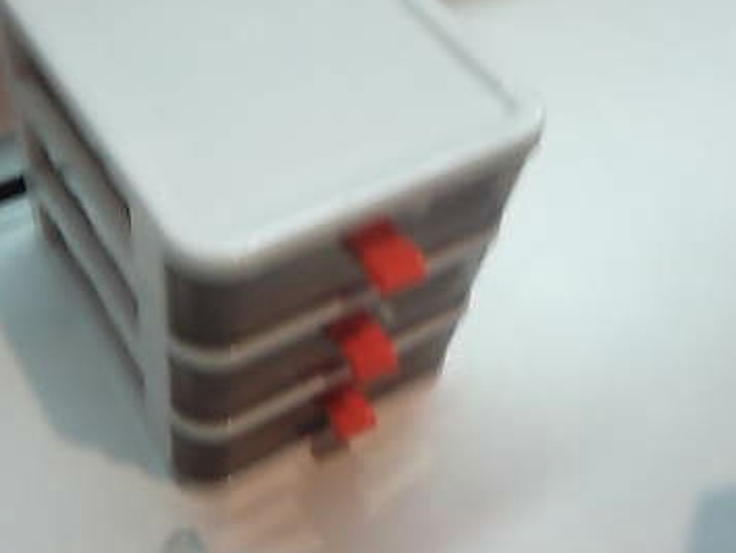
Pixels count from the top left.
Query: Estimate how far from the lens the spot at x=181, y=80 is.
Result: Estimated at 11.1 inches.
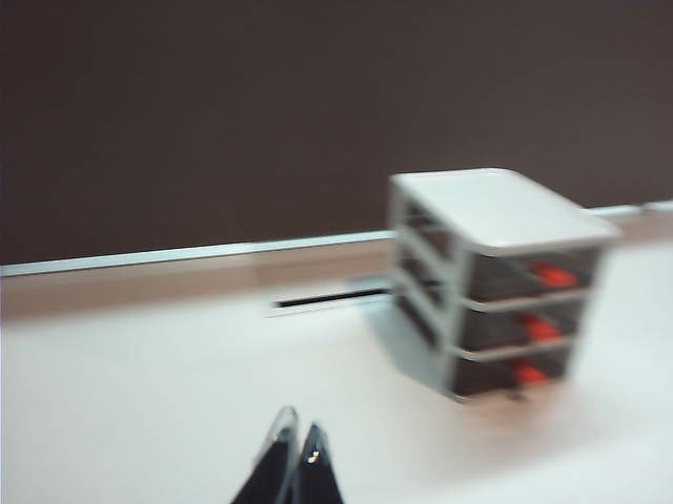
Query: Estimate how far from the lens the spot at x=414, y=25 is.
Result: Estimated at 21.3 inches.
